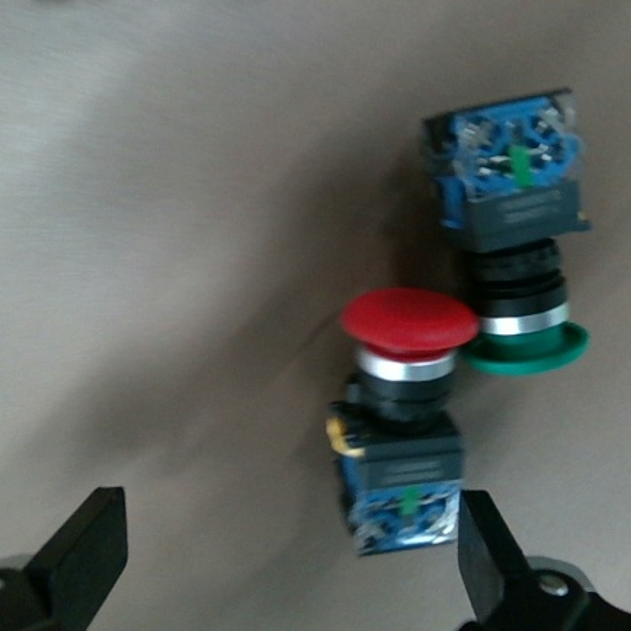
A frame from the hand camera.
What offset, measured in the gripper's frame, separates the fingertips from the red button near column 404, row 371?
3.1 centimetres right, 3.9 centimetres up, 0.1 centimetres back

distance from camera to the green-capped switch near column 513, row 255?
15.8 centimetres

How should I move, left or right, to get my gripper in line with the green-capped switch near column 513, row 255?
right

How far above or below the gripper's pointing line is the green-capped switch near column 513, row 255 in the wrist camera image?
7.2 centimetres up

